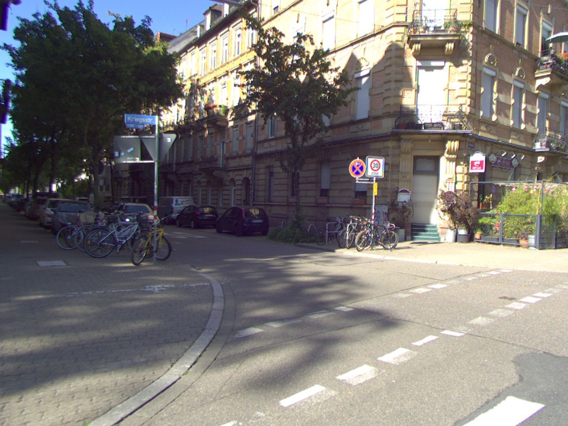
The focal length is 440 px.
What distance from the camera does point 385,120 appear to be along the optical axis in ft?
63.2

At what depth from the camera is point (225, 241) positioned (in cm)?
1850

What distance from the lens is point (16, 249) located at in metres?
12.2

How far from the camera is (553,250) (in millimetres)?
15462

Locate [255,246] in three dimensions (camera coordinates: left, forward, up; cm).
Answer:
(105, 1656, -119)

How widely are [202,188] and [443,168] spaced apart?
22608mm

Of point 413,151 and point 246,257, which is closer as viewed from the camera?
point 246,257

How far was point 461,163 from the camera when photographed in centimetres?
1845

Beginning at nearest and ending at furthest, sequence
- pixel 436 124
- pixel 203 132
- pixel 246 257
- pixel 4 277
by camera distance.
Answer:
1. pixel 4 277
2. pixel 246 257
3. pixel 436 124
4. pixel 203 132

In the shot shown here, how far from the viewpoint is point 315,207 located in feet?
77.6

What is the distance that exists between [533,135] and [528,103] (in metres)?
1.64

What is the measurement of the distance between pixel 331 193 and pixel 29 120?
1951cm

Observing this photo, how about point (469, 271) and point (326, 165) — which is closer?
point (469, 271)

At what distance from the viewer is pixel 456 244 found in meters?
16.6

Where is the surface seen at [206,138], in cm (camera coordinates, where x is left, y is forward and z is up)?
(630, 3649, 587)

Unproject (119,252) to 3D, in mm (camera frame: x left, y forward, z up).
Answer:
(4489, 12390, -1055)

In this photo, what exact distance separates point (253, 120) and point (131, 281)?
75.3 feet

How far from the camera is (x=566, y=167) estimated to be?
24.3 m

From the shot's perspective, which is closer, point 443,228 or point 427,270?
point 427,270

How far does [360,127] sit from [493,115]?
5975 millimetres

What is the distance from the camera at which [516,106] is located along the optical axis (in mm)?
21021

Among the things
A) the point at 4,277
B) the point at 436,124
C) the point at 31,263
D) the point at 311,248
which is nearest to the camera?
the point at 4,277

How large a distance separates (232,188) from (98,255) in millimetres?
21983
